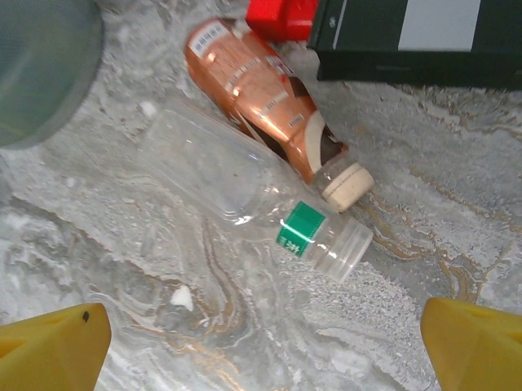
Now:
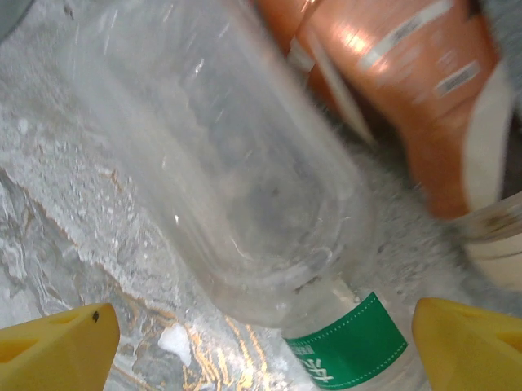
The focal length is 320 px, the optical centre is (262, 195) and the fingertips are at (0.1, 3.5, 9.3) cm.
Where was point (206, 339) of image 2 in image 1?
[202, 290]
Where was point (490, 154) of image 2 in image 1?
[315, 147]
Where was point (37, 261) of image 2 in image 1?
[81, 269]
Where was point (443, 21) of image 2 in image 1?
[285, 99]
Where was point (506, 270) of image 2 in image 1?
[339, 195]
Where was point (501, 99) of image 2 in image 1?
[317, 125]
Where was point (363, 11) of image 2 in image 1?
[254, 99]
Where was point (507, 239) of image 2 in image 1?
[331, 182]
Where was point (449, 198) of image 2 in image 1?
[305, 170]
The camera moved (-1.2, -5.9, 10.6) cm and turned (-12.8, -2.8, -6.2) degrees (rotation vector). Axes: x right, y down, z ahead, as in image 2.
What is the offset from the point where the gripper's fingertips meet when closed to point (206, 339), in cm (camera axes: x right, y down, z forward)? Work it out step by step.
Same point in image 1: (202, 290)
Lens distortion: small
With the camera's turn undone = (202, 290) rotated by (12.8, 2.8, 6.2) degrees = (214, 210)
Disparity in y = 210 - 339 = -129 px
Pixels from centre = 210 - 195 = 15 px
Depth = (focal length * move down - pixels from centre * move ahead) / disparity = (320 * (-5.9) - 15 * 10.6) / (-129) = (-1888 - 159) / (-129) = -2047 / (-129) = 15.9 cm
Right of the camera = (x - centre x) * depth / focal length = (206 - 262) * 15.9 / 320 = -2.8 cm
Down from the camera = (y - centre y) * depth / focal length = (339 - 195) * 15.9 / 320 = 7.2 cm
From the fingertips = (right, down, depth) - fingertips = (-2.8, 7.2, 15.9) - (0.1, 3.5, 9.3) = (-2.9, 3.7, 6.6) cm
Would the fingertips close on that exact spot? no
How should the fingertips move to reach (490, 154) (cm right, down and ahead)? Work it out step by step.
Same point in image 1: (315, 147)
Lens distortion: small
With the camera's turn undone = (315, 147) rotated by (12.8, 2.8, 6.2) degrees = (344, 77)
Disparity in x = 344 - 490 = -146 px
Pixels from centre = 344 - 262 = 82 px
Depth = (focal length * move right - pixels from centre * move ahead) / disparity = (320 * (-1.2) - 82 * 10.6) / (-146) = (-384 - 869.2) / (-146) = -1253.2 / (-146) = 8.6 cm
Right of the camera = (x - centre x) * depth / focal length = (490 - 262) * 8.6 / 320 = 6.1 cm
Down from the camera = (y - centre y) * depth / focal length = (154 - 195) * 8.6 / 320 = -1.1 cm
From the fingertips = (right, down, depth) - fingertips = (6.1, -1.1, 8.6) - (0.1, 3.5, 9.3) = (6.0, -4.6, -0.7) cm
Would the fingertips close on that exact spot? no
